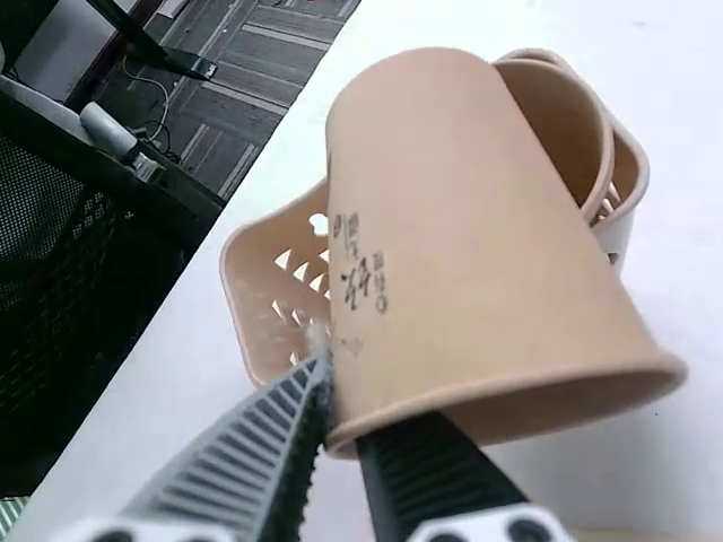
In terms of distance to the camera, which is greater: the spot at pixel (197, 417) or the spot at pixel (79, 155)?
Answer: My answer is the spot at pixel (79, 155).
Depth reading at the spot at pixel (219, 330)?
Answer: The spot at pixel (219, 330) sits about 34.8 cm away.
What's the 3D distance the spot at pixel (218, 67) to the spot at pixel (639, 117)?
Answer: Approximately 143.3 cm.
Which is at less depth: the spot at pixel (639, 117) or the spot at pixel (142, 67)?
Answer: Closer: the spot at pixel (639, 117)
